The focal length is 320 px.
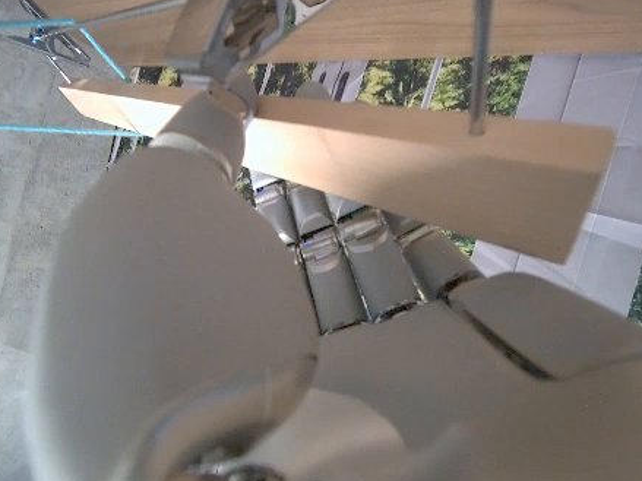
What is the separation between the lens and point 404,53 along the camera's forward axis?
52.1 cm

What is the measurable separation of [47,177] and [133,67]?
1.250 ft

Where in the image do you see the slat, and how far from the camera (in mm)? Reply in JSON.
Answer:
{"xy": [413, 154], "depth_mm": 92}

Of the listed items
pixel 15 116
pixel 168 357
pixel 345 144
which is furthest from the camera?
pixel 15 116

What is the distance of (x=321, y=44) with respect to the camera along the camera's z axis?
55.5cm

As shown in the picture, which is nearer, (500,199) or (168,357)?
(168,357)

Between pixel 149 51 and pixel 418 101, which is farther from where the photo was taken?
pixel 149 51

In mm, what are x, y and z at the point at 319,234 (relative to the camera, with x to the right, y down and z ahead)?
(-1, -2, 122)

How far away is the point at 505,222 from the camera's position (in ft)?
0.296

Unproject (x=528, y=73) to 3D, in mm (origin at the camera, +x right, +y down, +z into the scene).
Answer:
(268, -200, 459)

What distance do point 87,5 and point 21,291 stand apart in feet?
2.393

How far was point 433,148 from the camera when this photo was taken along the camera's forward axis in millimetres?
87

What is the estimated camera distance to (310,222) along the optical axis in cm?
12.5

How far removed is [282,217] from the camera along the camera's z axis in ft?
0.427

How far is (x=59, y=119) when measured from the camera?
837mm

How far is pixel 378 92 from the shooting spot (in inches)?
21.44

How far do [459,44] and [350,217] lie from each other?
0.459 m

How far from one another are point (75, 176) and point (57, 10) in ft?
1.289
